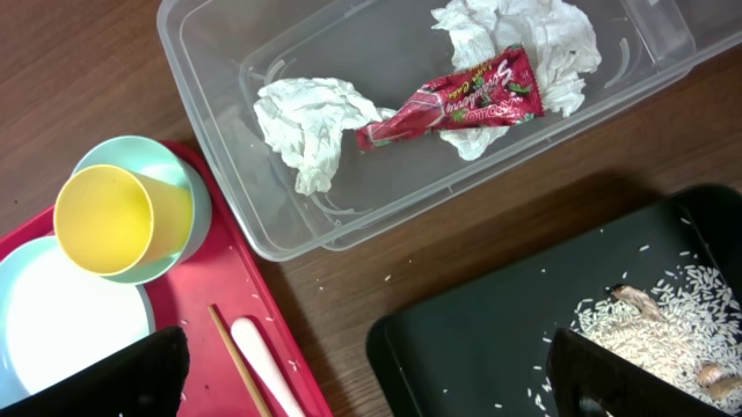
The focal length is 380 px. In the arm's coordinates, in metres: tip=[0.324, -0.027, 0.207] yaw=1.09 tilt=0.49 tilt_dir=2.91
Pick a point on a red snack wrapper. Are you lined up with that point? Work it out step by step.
Red snack wrapper: at (488, 96)
Where the gripper would land: (403, 263)
Offset right in the image ≈ 0.062 m
Offset up in the image ≈ 0.124 m
Image right, in the arm's axes = (cos(yaw), sin(yaw)) = (cos(1.09), sin(1.09)) = (0.462, 0.887)
Image up, in the arm's axes = (-sin(yaw), cos(yaw)) = (-0.887, 0.462)
Move = offset right × image right + offset up × image up = 0.062 × (0.462, 0.887) + 0.124 × (-0.887, 0.462) = (-0.081, 0.112) m
Target = tip + move = (0.324, -0.027) + (-0.081, 0.112) = (0.243, 0.085) m
Distance to move = √((-0.081)² + 0.112²) = 0.138 m
Lined up (within 0.02 m)? 0.138 ≥ 0.02, so no
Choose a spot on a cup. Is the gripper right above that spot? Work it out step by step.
Cup: at (122, 212)
Where the gripper would land: (403, 263)
Offset right in the image ≈ -0.214 m
Offset up in the image ≈ 0.040 m
Image right, in the arm's axes = (cos(yaw), sin(yaw)) = (cos(1.09), sin(1.09)) = (0.462, 0.887)
Image up, in the arm's axes = (-sin(yaw), cos(yaw)) = (-0.887, 0.462)
Move = offset right × image right + offset up × image up = -0.214 × (0.462, 0.887) + 0.040 × (-0.887, 0.462) = (-0.134, -0.171) m
Target = tip + move = (0.324, -0.027) + (-0.134, -0.171) = (0.190, -0.198) m
Distance to move = √((-0.134)² + (-0.171)²) = 0.217 m
Lined up (within 0.02 m)? 0.217 ≥ 0.02, so no
